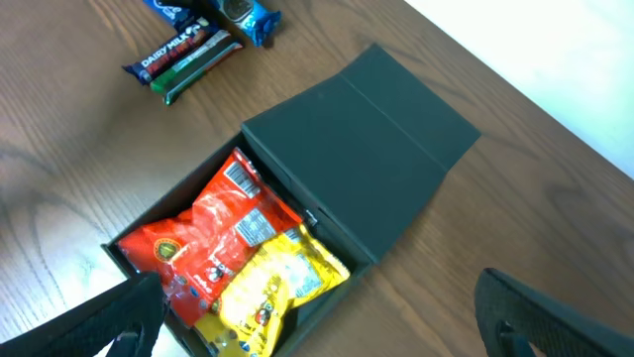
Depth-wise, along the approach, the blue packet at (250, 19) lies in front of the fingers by 16 inches.
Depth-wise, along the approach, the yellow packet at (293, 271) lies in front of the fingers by 8 inches.
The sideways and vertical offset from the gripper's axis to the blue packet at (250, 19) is 3 inches left and 3 inches up.
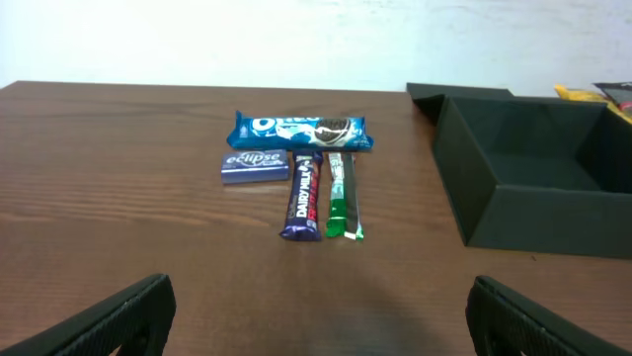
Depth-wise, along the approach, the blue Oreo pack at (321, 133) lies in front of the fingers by 13 inches.
